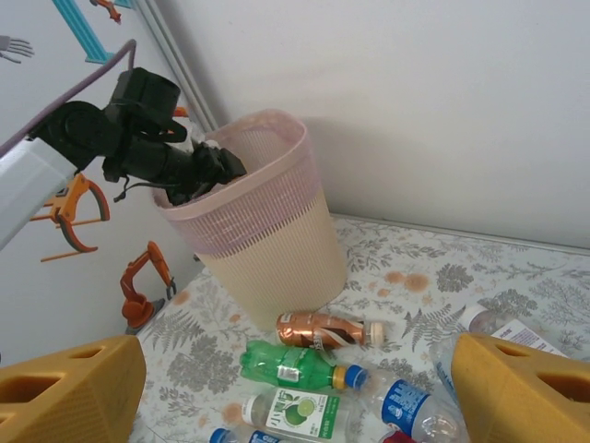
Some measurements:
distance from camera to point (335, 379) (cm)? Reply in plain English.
About 50.2 cm from the camera.

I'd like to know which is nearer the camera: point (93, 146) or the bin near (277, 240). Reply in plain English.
Going with point (93, 146).

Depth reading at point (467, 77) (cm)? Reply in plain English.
Maybe 52.4 cm.

